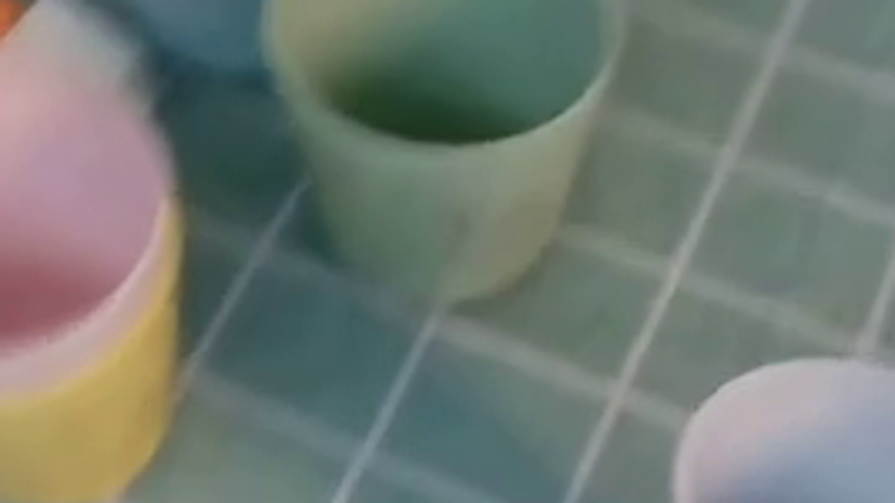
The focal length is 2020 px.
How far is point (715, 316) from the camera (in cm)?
51.0
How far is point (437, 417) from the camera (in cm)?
49.6
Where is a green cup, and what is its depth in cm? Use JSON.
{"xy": [437, 31], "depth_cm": 51.0}
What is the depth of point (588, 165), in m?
0.537
